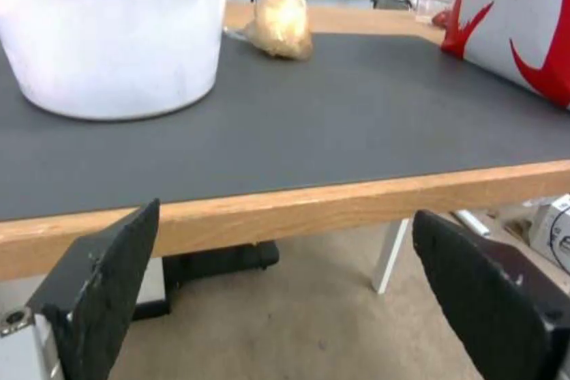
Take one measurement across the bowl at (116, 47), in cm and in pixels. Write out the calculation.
Actual span: about 17.9 cm
Edges: (3, 47), (219, 47)
Apparent span = 219 - 3 = 216 px
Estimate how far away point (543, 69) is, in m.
0.401
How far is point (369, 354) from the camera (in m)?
1.081
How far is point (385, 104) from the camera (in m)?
0.368
